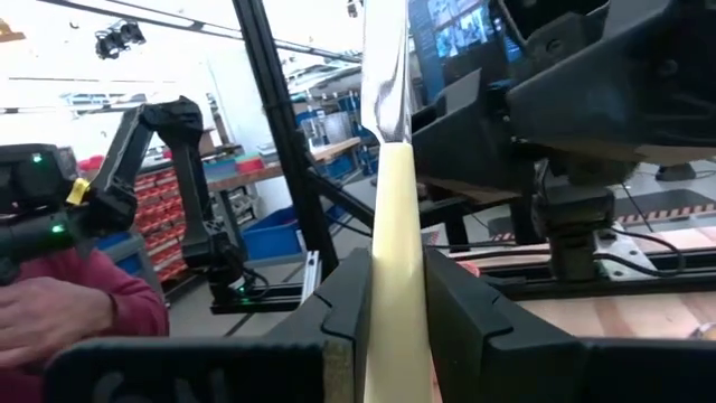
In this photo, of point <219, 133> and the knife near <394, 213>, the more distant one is point <219, 133>.
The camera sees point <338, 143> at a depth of two hundred seventy centimetres.
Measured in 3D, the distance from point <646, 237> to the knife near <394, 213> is fifty-nine centimetres.
